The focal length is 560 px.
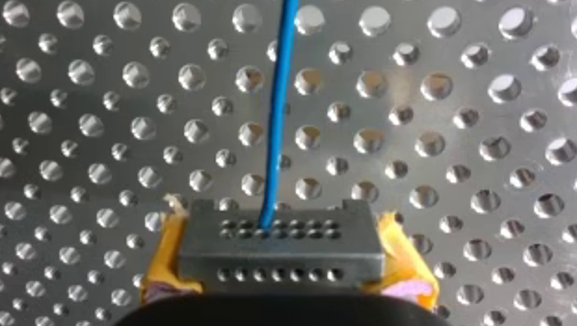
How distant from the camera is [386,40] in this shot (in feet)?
0.569

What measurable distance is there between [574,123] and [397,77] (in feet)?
0.184

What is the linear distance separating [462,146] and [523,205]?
0.031m

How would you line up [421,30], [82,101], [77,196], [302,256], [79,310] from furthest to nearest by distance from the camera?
[79,310]
[77,196]
[82,101]
[421,30]
[302,256]

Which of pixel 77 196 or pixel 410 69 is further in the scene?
pixel 77 196

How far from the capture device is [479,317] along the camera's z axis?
21.6cm

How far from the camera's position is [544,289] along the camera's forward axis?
20.6cm

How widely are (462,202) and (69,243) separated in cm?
15.5

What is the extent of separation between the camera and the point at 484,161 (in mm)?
187

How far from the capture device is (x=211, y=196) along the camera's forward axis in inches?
8.24

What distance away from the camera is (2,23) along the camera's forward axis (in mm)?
189

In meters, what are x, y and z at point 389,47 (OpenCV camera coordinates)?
(0.031, -0.036, 0.174)

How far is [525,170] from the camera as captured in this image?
0.187 meters

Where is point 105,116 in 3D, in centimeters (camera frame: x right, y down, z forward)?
(-6.6, -1.7, 20.0)

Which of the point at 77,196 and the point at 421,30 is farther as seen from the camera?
the point at 77,196

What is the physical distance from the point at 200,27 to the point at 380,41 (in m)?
0.058

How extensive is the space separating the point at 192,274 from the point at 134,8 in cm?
11.1

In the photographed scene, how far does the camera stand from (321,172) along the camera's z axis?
19.7 centimetres

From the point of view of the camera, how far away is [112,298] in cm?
24.1

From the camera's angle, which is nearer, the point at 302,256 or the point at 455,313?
the point at 302,256

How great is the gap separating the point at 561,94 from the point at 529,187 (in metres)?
0.033

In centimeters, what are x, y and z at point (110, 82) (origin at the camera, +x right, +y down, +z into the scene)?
(-6.2, -2.8, 19.4)

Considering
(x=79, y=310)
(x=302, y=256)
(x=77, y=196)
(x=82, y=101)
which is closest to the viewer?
(x=302, y=256)
